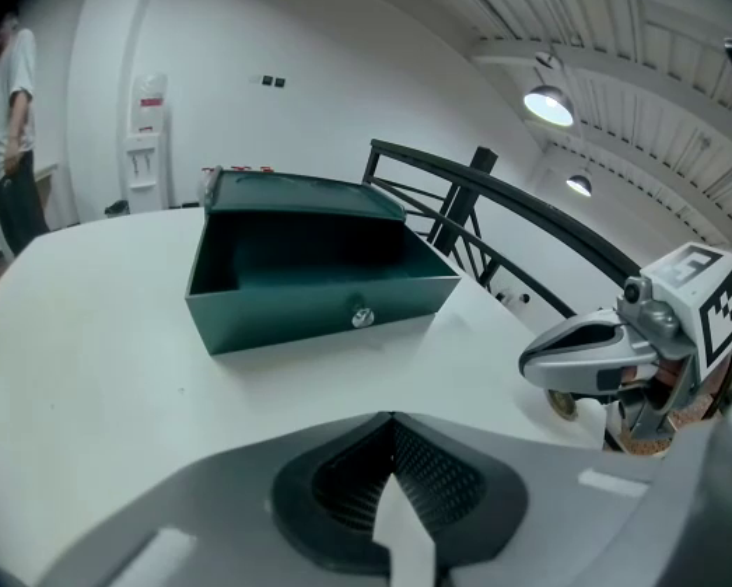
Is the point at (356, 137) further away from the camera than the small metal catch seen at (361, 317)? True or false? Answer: true
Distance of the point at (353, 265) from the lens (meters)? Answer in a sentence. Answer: The point at (353, 265) appears at a camera distance of 0.272 m.
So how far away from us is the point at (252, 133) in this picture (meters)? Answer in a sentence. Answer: The point at (252, 133) lies at roughly 1.526 m from the camera.
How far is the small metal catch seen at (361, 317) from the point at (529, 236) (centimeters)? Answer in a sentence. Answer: A string stretched from the small metal catch seen at (361, 317) to the point at (529, 236) would measure 386.1 cm.
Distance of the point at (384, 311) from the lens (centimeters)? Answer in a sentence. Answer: The distance from the camera to the point at (384, 311) is 19.5 cm.
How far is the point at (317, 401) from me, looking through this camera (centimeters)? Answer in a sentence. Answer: In this image, the depth of the point at (317, 401) is roughly 13.2 cm.
